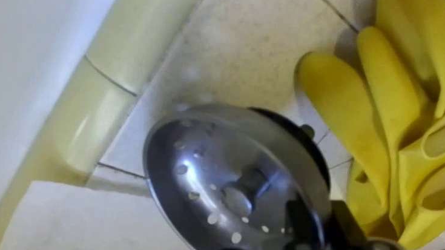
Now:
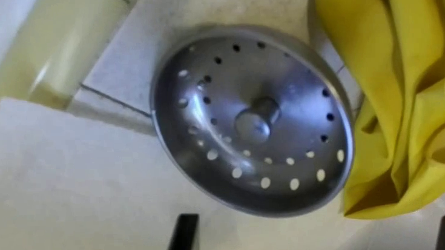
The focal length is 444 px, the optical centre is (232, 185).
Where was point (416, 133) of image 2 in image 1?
[404, 183]
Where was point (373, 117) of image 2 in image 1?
[361, 171]
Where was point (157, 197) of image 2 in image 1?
[169, 249]
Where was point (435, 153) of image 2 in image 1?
[426, 198]
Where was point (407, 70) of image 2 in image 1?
[387, 131]
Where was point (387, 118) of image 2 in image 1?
[374, 173]
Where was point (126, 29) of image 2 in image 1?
[134, 116]
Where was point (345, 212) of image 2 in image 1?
out of view
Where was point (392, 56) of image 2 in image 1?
[373, 120]
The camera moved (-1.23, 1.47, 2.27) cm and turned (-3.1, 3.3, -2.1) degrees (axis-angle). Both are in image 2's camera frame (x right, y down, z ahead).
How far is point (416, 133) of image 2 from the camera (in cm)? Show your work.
Match in image 1: (404, 183)
Lens distortion: small
Without the rotation = (404, 183) rotated by (3.1, -3.3, 2.1) degrees = (376, 165)
Shift in x = 376 - 416 = -40 px
Pixels from centre = 376 - 232 = 144 px
Depth = (focal length * move right - pixels from centre * move ahead) / shift = (444 * (-1.23) - 144 * 2.27) / (-40) = (-546.12 - 326.88) / (-40) = -873 / (-40) = 21.8 cm
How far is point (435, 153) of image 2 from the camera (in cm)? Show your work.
Match in image 1: (426, 198)
Lens distortion: small
Without the rotation = (426, 198) rotated by (3.1, -3.3, 2.1) degrees = (396, 180)
Shift in x = 396 - 435 = -39 px
Pixels from centre = 396 - 232 = 164 px
Depth = (focal length * move right - pixels from centre * move ahead) / shift = (444 * (-1.23) - 164 * 2.27) / (-39) = (-546.12 - 372.28) / (-39) = -918.4 / (-39) = 23.5 cm
